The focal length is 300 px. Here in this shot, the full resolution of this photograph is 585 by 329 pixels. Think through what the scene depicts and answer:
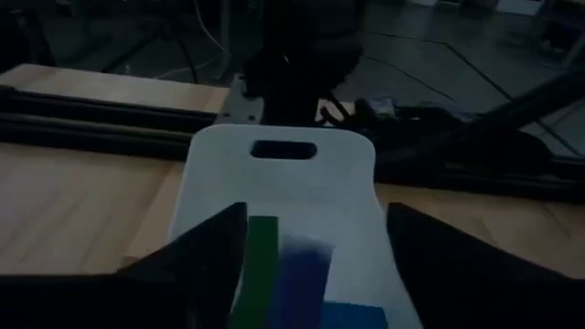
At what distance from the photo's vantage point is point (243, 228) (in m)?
0.10

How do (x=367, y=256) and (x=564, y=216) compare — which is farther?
(x=564, y=216)

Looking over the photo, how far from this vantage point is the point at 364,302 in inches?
7.49

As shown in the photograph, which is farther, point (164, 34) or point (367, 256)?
point (164, 34)

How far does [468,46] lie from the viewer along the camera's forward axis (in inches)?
137.44

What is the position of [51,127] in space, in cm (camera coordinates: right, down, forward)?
(-24.6, -4.0, 29.6)

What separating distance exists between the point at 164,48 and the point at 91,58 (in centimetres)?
56.8

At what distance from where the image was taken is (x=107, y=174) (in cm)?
27.5

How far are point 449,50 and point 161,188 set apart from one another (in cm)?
382.1

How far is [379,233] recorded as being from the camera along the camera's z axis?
0.680 feet

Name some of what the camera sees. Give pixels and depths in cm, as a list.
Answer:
- green bar (262,260): 19.5 cm
- tray (284,174): 21.9 cm

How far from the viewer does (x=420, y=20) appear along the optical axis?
13.360ft

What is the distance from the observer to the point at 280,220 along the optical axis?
0.22 meters

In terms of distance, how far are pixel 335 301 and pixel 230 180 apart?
0.354 ft

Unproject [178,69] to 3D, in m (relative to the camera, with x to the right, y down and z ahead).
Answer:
(-0.890, -0.748, 2.264)

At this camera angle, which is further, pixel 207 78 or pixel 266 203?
pixel 207 78

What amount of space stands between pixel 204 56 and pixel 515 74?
3.00 m

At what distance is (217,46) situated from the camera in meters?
2.60
